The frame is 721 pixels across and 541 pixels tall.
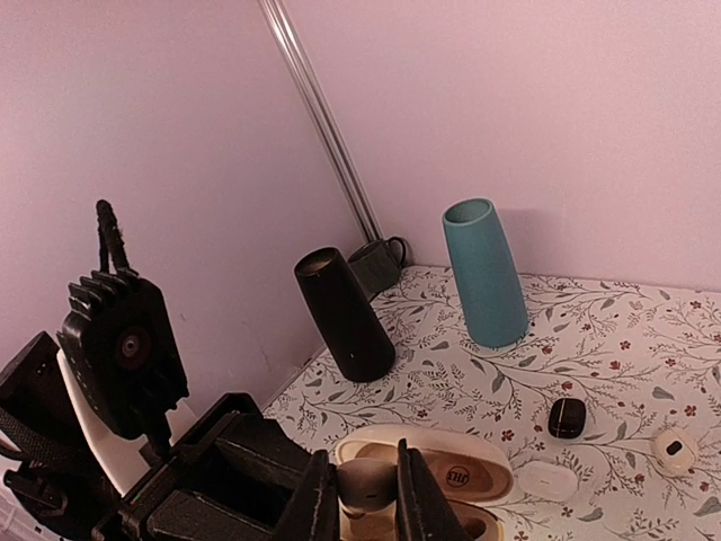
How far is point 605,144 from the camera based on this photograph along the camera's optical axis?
1.463 feet

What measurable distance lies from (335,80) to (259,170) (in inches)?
9.06

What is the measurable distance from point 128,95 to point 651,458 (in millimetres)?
864

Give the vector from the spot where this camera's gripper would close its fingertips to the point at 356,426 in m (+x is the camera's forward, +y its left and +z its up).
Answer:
(0.437, 0.009, -0.179)

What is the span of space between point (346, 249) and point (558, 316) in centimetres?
46.8

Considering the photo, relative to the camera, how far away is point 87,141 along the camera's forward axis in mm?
459

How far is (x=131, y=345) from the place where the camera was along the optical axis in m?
0.103

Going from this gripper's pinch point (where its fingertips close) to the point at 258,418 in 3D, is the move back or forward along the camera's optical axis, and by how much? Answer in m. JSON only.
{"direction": "forward", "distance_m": 0.060}

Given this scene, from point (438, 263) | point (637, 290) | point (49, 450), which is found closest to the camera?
point (49, 450)

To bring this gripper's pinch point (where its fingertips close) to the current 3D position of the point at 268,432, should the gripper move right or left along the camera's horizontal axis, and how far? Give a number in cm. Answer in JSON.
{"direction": "left", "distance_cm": 4.0}

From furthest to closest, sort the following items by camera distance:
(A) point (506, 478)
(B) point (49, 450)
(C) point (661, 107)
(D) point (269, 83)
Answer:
(D) point (269, 83), (C) point (661, 107), (B) point (49, 450), (A) point (506, 478)

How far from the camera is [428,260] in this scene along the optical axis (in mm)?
823

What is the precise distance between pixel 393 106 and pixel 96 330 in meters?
0.647

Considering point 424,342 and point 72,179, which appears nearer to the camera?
point 72,179

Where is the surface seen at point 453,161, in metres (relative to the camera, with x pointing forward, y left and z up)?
(0.636, -0.158, 0.184)

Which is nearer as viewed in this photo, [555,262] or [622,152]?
[622,152]

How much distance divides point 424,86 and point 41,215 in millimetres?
634

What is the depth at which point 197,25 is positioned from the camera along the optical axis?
1.821 ft

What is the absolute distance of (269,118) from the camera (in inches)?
27.00

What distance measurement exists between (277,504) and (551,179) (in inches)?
22.36

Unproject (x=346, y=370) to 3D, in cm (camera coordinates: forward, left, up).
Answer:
(59.6, 2.5, -16.1)

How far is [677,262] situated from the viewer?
453 mm

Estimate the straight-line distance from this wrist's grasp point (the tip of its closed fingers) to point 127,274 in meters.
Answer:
0.091

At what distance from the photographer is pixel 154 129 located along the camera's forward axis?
0.536m

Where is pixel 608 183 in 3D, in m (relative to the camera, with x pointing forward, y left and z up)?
(0.473, -0.361, 0.124)

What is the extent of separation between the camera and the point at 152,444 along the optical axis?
0.126m

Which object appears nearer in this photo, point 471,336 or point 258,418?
point 258,418
